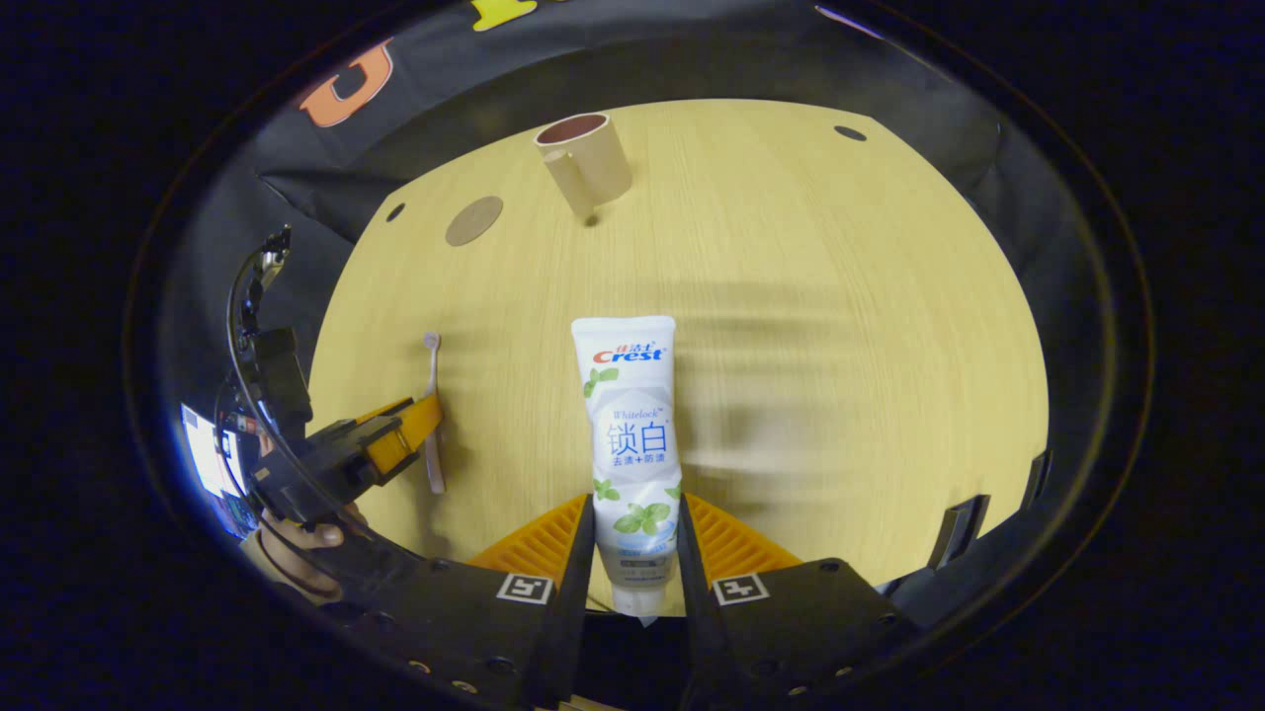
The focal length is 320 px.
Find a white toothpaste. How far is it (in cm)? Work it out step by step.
Position in the image: (621, 344)
Endpoints: (593, 471), (680, 467)
Apparent span = √((680 - 593)² + (471 - 467)²) = 87 px
Actual span ≈ 3.4 cm
Depth = focal length × actual span / apparent span = 320 × 3.4 / 87 = 12.5 cm
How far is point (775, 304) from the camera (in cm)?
24.3
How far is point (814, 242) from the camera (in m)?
0.250
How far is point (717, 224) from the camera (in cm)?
27.8
